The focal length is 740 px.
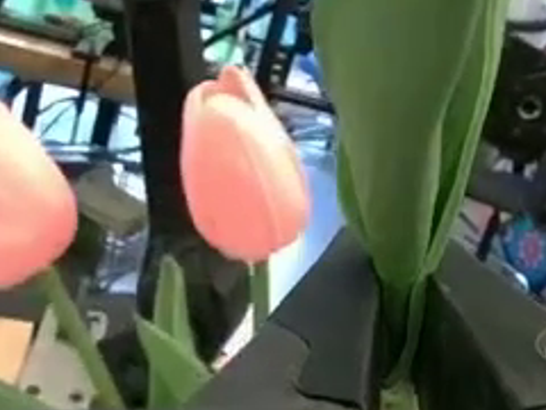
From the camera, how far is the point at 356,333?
7.3 centimetres

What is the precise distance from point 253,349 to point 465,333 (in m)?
0.021

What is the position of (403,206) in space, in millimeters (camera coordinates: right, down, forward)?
(16, 0, 90)

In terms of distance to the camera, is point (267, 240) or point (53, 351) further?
point (53, 351)

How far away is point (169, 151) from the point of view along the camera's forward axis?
1.509 feet

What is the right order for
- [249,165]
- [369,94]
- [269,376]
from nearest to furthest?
[269,376], [369,94], [249,165]

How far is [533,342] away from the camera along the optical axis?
0.070 meters

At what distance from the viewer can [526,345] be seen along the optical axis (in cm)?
6.9

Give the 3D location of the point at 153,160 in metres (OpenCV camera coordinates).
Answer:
(-0.073, -0.028, 0.463)

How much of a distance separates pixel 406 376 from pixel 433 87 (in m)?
0.037

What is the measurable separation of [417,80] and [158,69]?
38.2 centimetres

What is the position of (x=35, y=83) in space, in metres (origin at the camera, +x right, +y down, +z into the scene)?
(-0.532, -0.277, 1.680)

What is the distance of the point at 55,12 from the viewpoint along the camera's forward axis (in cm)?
192.0

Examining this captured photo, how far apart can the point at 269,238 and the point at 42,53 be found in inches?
61.19

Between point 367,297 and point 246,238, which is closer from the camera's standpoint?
point 367,297

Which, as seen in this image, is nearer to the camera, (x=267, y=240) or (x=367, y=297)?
(x=367, y=297)

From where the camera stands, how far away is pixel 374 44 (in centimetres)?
8.4

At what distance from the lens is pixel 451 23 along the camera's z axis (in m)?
0.079

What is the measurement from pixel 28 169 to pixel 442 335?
0.122 meters

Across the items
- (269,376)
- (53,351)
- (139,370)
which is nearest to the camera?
(269,376)

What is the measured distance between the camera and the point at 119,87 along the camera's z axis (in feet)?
5.378

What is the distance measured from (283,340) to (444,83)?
3.4cm

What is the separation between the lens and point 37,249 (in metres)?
0.176
